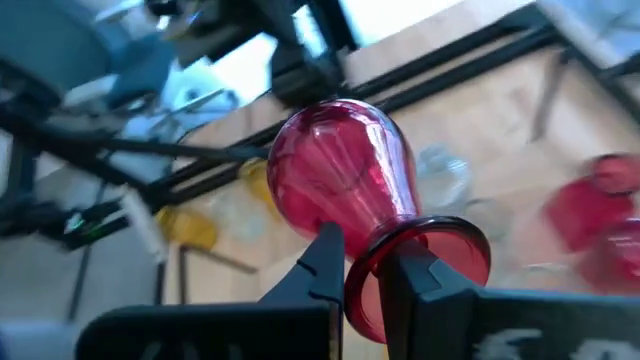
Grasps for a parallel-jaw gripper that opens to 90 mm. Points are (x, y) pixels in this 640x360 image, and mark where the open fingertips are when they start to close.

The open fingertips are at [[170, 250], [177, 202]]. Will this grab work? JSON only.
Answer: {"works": true}

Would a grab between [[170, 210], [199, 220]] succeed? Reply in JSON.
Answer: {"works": true}

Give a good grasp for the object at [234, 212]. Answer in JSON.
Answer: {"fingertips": [[172, 243], [182, 204]]}

